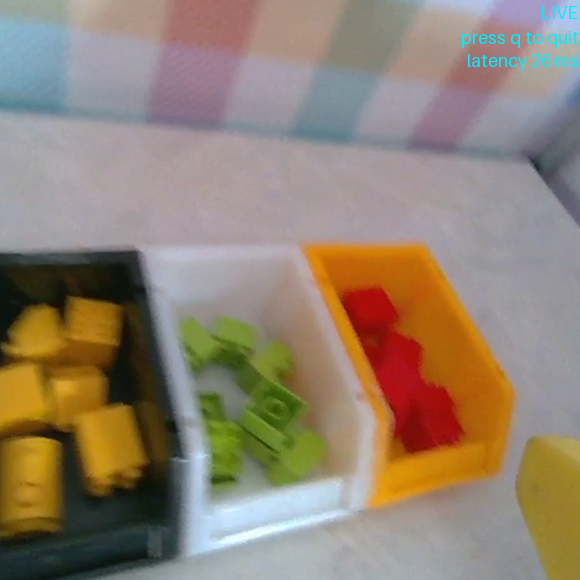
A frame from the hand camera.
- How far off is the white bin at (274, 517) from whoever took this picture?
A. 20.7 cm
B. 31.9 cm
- B. 31.9 cm
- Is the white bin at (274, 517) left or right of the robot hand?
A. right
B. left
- A. right
